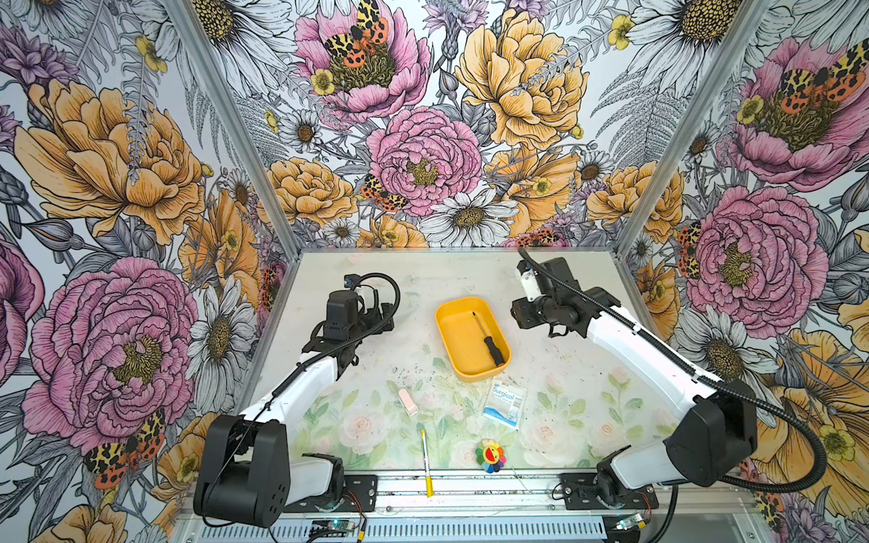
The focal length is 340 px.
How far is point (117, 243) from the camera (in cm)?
59.4
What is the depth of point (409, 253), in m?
1.252
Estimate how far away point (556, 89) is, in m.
0.869
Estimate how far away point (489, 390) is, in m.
0.904
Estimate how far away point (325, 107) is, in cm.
90.1
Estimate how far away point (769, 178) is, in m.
0.715
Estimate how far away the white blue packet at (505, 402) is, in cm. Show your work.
Actual span ≈ 10.3 cm
Edge pixels: (500, 422), (510, 383)
Apparent span = √((510 − 500)² + (422 − 383)²) = 40 px
Distance = focal length × actual span ÷ apparent span = 340 × 10.3 ÷ 40 = 87.6 cm
